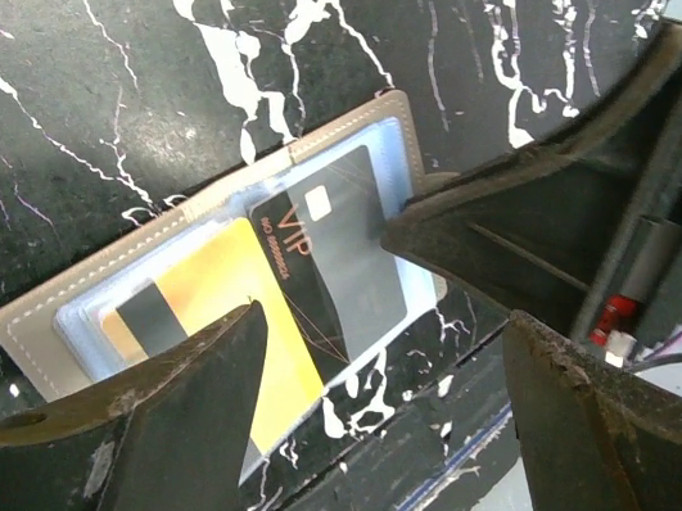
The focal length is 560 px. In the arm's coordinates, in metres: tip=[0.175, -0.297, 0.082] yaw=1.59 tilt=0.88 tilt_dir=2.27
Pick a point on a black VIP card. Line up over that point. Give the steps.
Black VIP card: at (297, 259)
Going straight down, the gripper lands at: (262, 257)
Offset right in the image ≈ 0.014 m
Offset up in the image ≈ -0.004 m
Image right, in the arm's axes = (cos(yaw), sin(yaw)) = (cos(1.59), sin(1.59)) = (-0.019, 1.000)
Image up, in the arm's axes = (-sin(yaw), cos(yaw)) = (-1.000, -0.019)
Move = offset right · image right + offset up · image up = 0.014 · (-0.019, 1.000) + (-0.004) · (-1.000, -0.019) = (0.004, 0.014) m
Goal = tip + move = (0.175, -0.297) + (0.004, 0.014) = (0.179, -0.283) m
Distance to move = √(0.004² + 0.014²) = 0.015 m
Lined up before moving (within 0.02 m)? 0.015 < 0.02, so yes
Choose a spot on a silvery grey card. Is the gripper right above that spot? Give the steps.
Silvery grey card: at (361, 259)
Going straight down, the gripper lands at: (262, 257)
Offset right in the image ≈ 0.044 m
Offset up in the image ≈ -0.013 m
Image right, in the arm's axes = (cos(yaw), sin(yaw)) = (cos(1.59), sin(1.59)) = (-0.019, 1.000)
Image up, in the arm's axes = (-sin(yaw), cos(yaw)) = (-1.000, -0.019)
Move = offset right · image right + offset up · image up = 0.044 · (-0.019, 1.000) + (-0.013) · (-1.000, -0.019) = (0.012, 0.044) m
Goal = tip + move = (0.175, -0.297) + (0.012, 0.044) = (0.187, -0.253) m
Distance to move = √(0.012² + 0.044²) = 0.046 m
Lined up (within 0.02 m)? 0.046 ≥ 0.02, so no
